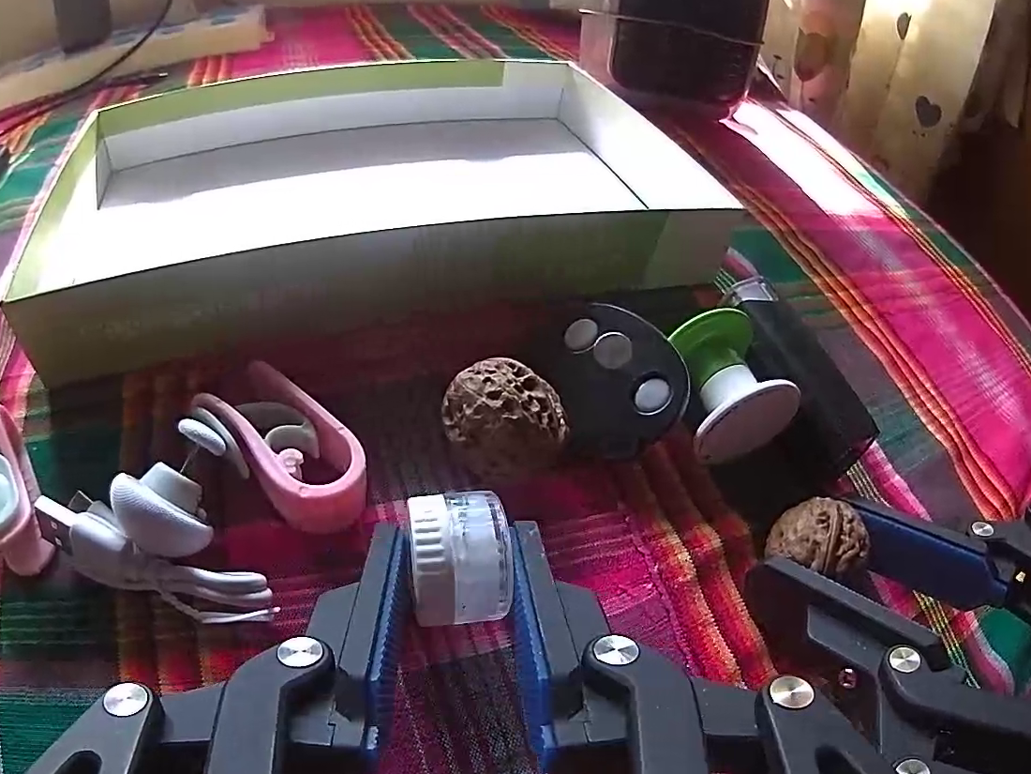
<question>Which sits further from the lens, the walnut at (503, 417) or the white box at (316, 202)?
a) the walnut
b) the white box</question>
<answer>b</answer>
<question>How wide is the walnut at (503, 417) where the fingers would close on it?
a) 5 cm
b) 3 cm
c) 17 cm
d) 9 cm</question>
<answer>b</answer>
